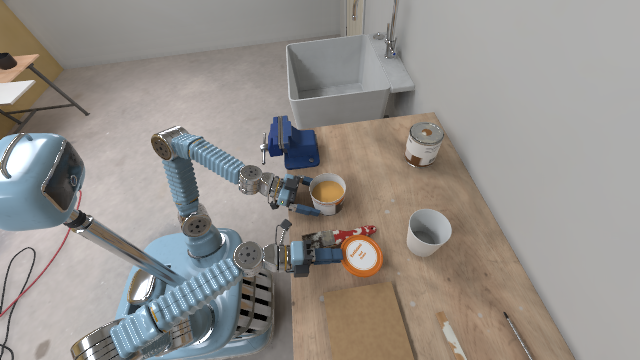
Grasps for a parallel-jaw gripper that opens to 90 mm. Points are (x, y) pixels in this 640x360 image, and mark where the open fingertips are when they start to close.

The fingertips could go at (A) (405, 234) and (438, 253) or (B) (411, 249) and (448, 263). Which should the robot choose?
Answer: A

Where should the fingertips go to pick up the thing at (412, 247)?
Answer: [[404, 237], [439, 252]]

